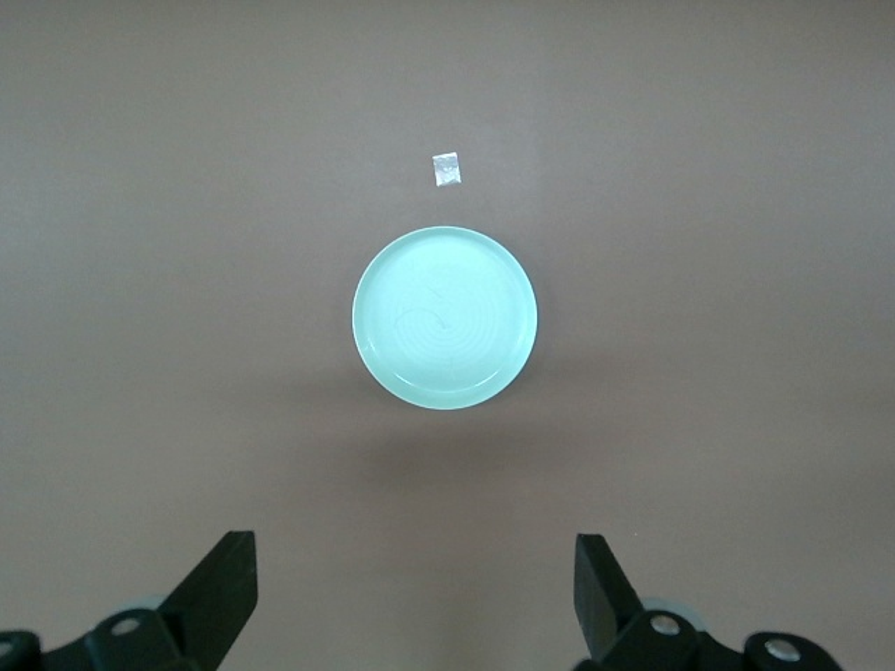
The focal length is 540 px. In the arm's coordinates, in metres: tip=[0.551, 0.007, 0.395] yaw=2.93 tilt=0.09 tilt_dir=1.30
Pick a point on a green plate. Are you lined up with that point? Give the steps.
Green plate: at (445, 308)
Going straight down, the gripper lands at: (444, 332)
Gap right in the image ≈ 0.001 m
Gap up in the image ≈ 0.025 m
Image right, in the arm's axes = (cos(yaw), sin(yaw)) = (cos(2.93), sin(2.93)) = (-0.978, 0.210)
Image up, in the arm's axes = (-sin(yaw), cos(yaw)) = (-0.210, -0.978)
Move = gap right × image right + gap up × image up = 0.001 × (-0.978, 0.210) + 0.025 × (-0.210, -0.978) = (-0.006, -0.024) m
New position = tip + move = (0.551, 0.007) + (-0.006, -0.024) = (0.545, -0.017) m
Distance to move = √((-0.006)² + (-0.024)²) = 0.025 m
Lined up (within 0.02 m)? 0.025 ≥ 0.02, so no
